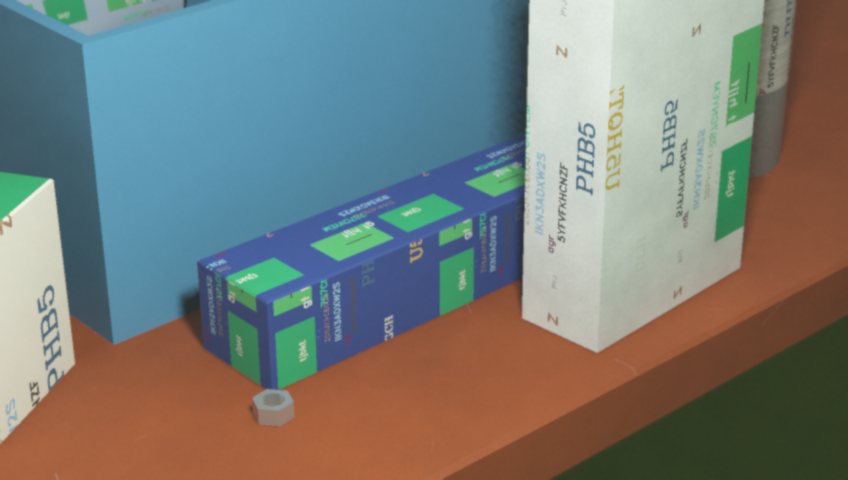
Tell me if the nut at x=273, y=407 is beyond 200 mm from the camera.

Yes

Estimate how far from the lens the box at x=366, y=268 is.

About 623 mm

Which of point x=29, y=0 and point x=10, y=163 is at the front, depth-wise?

Point x=10, y=163

Say the depth of point x=14, y=84.

About 637 mm

Could you work out the distance between the nut at x=273, y=407 and the box at x=366, y=268?

About 64 mm

Does point x=532, y=301 sit beyond the 2000 mm mark from the camera?

No

